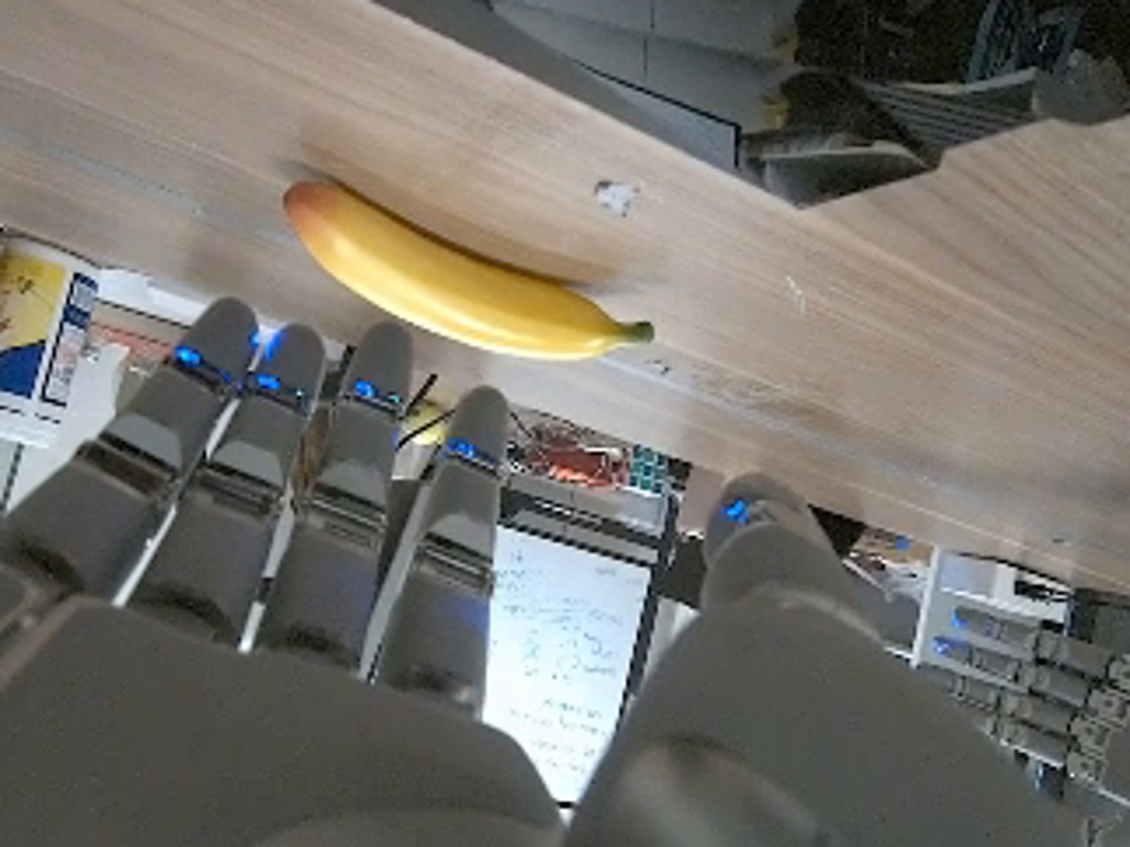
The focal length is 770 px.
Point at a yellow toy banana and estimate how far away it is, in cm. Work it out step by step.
Pixel: (456, 292)
Endpoints: (288, 215), (598, 353)
Span in the image = √((598 - 288)² + (353 - 215)²) = 339 px
Actual span ≈ 16.7 cm
Depth = focal length × actual span / span in the image = 770 × 16.7 / 339 = 37.9 cm
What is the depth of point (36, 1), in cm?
27.3
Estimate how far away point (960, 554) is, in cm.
100.8
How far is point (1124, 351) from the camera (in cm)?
30.7
